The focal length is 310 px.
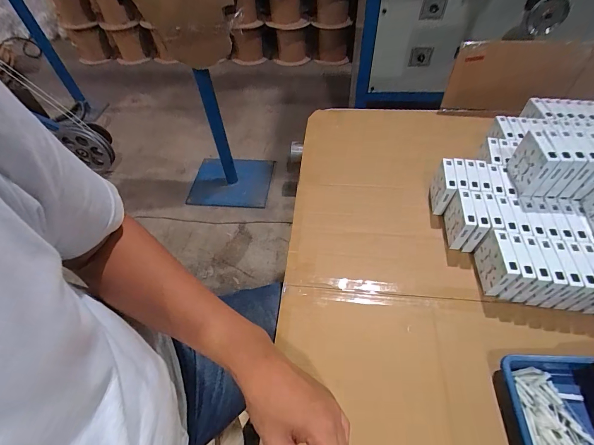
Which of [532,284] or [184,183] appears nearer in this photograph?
[532,284]

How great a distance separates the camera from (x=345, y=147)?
81.9 centimetres

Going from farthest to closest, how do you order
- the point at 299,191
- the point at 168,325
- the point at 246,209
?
the point at 246,209 > the point at 299,191 > the point at 168,325

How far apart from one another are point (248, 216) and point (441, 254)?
45.77 inches

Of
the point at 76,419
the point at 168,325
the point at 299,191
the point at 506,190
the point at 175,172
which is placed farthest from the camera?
the point at 175,172

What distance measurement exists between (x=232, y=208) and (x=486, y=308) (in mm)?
1332

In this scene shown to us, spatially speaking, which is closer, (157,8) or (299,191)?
(299,191)

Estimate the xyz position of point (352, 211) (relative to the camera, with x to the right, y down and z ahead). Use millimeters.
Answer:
(122, -25, 681)

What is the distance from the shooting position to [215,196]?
5.635 ft

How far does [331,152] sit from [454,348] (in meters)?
0.532

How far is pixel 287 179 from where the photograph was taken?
1.822 meters

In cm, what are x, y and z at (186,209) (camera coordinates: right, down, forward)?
(-61.5, -7.2, 169.1)

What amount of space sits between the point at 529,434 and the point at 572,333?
0.201 m

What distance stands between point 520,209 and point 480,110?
0.450 meters

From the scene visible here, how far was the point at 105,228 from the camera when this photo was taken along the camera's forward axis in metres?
0.322

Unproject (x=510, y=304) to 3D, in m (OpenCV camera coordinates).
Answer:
(0.375, 0.144, 0.536)

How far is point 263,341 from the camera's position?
331 mm

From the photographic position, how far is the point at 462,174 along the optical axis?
2.013 ft

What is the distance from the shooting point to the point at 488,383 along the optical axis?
455 mm

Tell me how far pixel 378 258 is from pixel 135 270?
43.7cm

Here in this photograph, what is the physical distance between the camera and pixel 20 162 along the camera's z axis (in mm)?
206

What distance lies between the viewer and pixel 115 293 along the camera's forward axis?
0.349 metres

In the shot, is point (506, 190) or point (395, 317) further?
point (506, 190)
